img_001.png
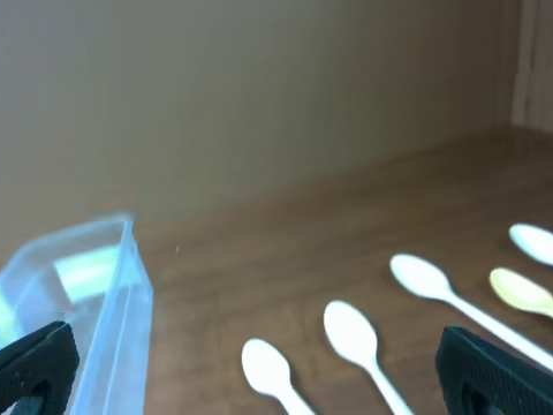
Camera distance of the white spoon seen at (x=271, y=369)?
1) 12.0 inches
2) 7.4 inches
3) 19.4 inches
1
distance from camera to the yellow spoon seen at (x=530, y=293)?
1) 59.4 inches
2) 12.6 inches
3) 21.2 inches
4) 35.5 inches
2
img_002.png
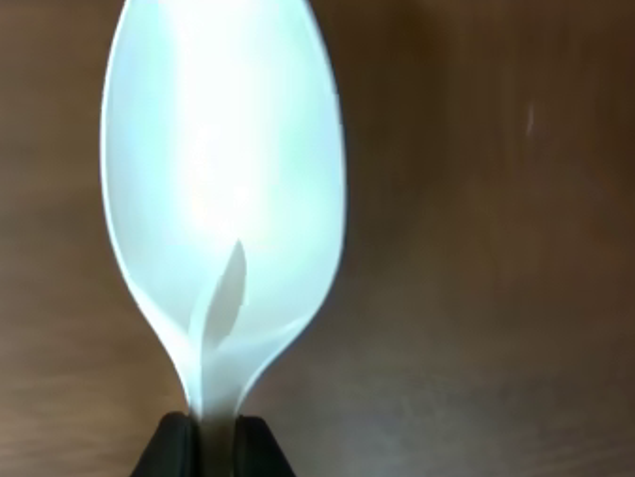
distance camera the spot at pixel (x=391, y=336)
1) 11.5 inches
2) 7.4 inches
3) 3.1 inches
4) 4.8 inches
4
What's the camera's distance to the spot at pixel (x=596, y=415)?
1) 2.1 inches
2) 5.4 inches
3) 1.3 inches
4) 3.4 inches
2
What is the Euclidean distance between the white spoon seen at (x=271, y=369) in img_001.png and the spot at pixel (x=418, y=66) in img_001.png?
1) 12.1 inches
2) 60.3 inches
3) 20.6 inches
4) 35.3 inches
3
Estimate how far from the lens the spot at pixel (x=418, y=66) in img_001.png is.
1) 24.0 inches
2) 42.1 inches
1
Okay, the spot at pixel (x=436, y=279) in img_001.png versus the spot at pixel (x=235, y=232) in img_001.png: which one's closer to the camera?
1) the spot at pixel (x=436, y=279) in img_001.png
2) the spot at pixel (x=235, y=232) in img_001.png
1
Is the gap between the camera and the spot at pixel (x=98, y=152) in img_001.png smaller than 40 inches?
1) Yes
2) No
1
